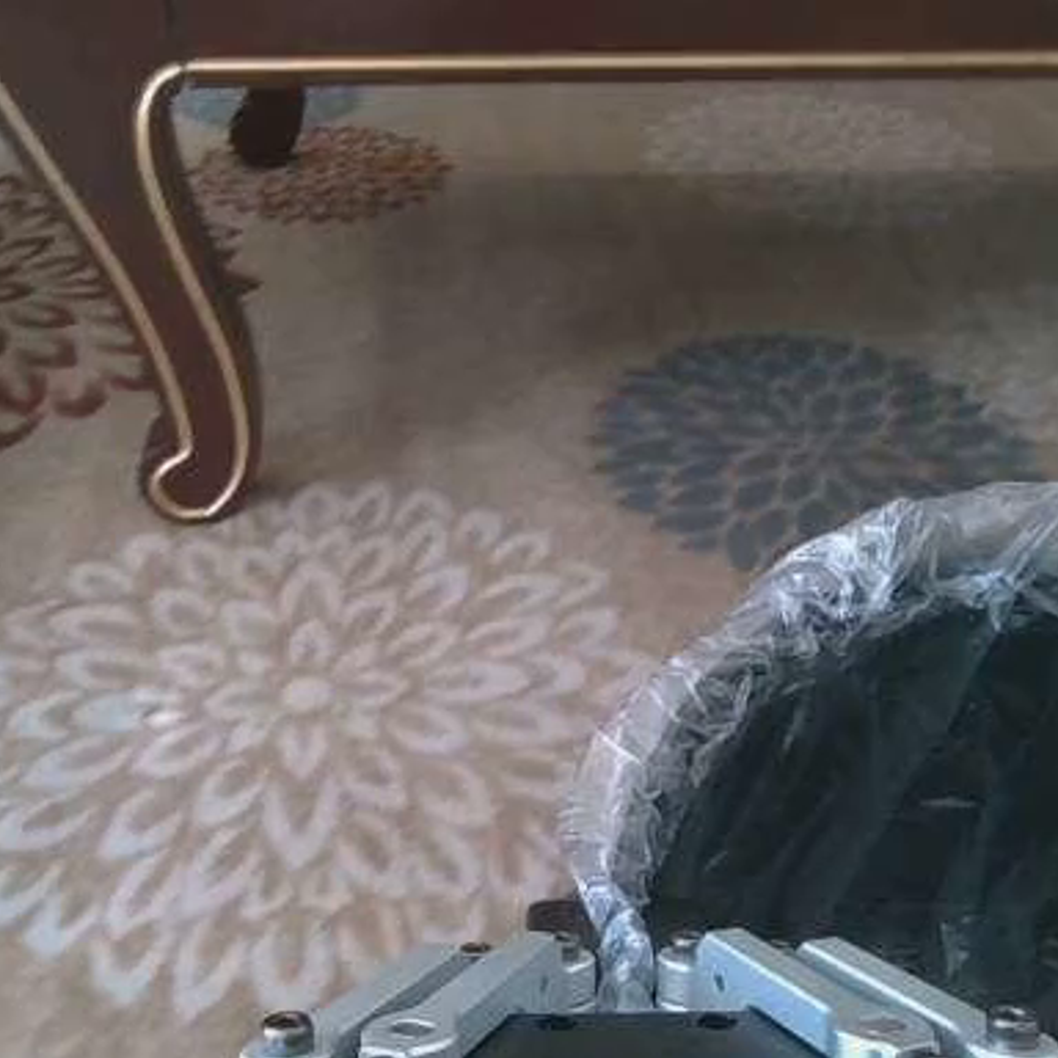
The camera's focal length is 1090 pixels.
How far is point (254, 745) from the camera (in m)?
0.664
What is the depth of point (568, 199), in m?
1.249
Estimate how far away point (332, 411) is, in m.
0.923
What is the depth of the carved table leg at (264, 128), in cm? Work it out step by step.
Actual size ≈ 8.4 cm
Edges: (230, 128), (301, 128)
Size in the image = 301 − 230 = 71 px
Distance = focal length × actual size / size in the image = 1090 × 8.4 / 71 = 129.0 cm
